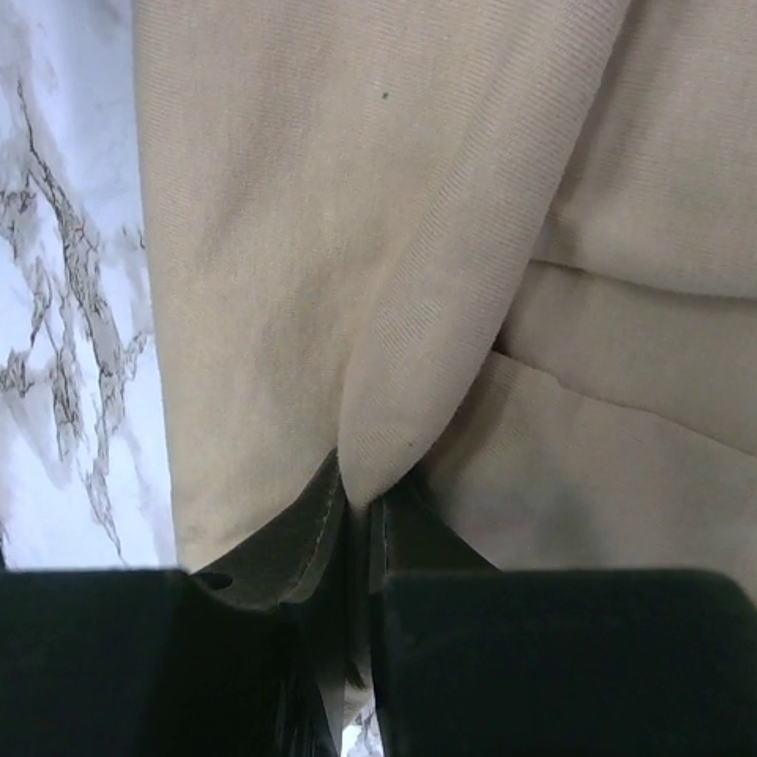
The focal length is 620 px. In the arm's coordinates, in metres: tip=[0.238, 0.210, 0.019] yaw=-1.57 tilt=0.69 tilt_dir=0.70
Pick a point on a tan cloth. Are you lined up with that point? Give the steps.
Tan cloth: at (363, 166)
Going straight down, the gripper lands at: (371, 458)
Error right in the image ≈ 0.000 m
Error up in the image ≈ 0.067 m
Image right, in the arm's axes = (cos(yaw), sin(yaw)) = (cos(-1.57), sin(-1.57)) = (0.001, -1.000)
Image up, in the arm's axes = (-sin(yaw), cos(yaw)) = (1.000, 0.001)
Move = error right · image right + error up · image up = 0.000 · (0.001, -1.000) + 0.067 · (1.000, 0.001) = (0.067, 0.000) m
New position = tip + move = (0.238, 0.210) + (0.067, 0.000) = (0.305, 0.210) m
Distance to move = √(0.067² + 0.000²) = 0.067 m
Lined up (within 0.02 m)? 0.067 ≥ 0.02, so no
